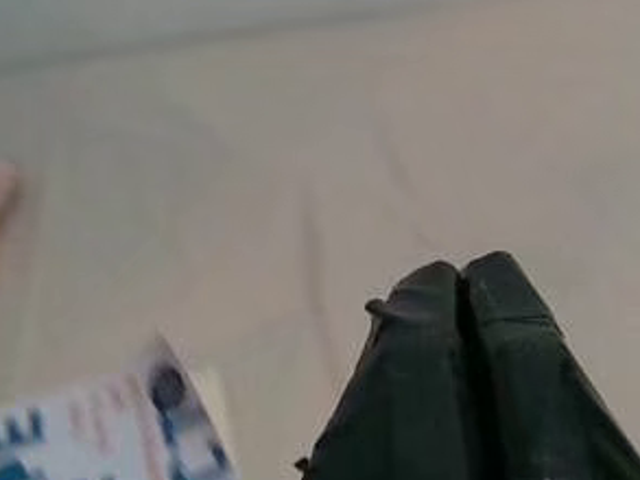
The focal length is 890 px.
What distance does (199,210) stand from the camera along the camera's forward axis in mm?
845

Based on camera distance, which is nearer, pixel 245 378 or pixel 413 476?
pixel 413 476

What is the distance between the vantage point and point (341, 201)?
823 millimetres

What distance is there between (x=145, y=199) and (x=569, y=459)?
0.830 meters

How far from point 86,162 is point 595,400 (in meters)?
0.918

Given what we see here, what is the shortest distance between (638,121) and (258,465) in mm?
517

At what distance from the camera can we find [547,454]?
70mm

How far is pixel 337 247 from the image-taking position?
2.529 feet

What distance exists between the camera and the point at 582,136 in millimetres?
849

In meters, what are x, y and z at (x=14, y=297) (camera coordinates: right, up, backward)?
(-0.264, -0.049, -0.785)

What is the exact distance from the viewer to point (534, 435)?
7.2 centimetres

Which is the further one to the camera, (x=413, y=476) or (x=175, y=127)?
(x=175, y=127)

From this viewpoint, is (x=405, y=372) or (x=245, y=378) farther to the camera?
(x=245, y=378)

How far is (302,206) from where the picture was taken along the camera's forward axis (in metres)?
0.826

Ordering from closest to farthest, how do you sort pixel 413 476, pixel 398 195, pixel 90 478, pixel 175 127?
pixel 413 476, pixel 90 478, pixel 398 195, pixel 175 127

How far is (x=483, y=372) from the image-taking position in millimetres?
79

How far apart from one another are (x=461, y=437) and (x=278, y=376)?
23.08 inches

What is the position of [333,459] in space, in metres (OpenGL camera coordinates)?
(0.001, -0.018, -0.074)

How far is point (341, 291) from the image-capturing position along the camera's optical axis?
720mm

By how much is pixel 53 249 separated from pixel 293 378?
1.019ft

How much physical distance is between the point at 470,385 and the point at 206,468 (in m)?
0.535

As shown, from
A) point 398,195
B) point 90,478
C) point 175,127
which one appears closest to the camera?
point 90,478

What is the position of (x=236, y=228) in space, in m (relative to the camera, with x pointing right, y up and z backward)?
(-0.074, 0.012, -0.814)
